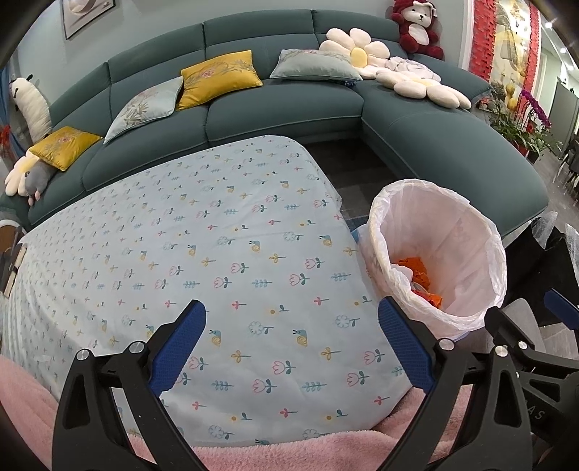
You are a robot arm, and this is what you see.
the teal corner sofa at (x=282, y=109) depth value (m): 0.816
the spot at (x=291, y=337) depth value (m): 0.229
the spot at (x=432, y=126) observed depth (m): 0.607
